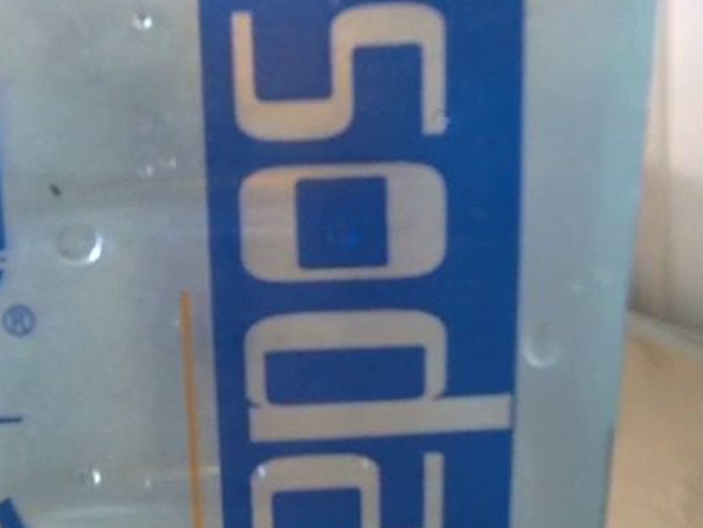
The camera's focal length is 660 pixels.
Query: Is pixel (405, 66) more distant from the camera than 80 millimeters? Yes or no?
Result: no
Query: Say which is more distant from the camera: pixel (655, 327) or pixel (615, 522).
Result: pixel (655, 327)
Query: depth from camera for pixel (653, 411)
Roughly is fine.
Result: 655 millimeters
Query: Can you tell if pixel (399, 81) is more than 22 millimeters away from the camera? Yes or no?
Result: yes
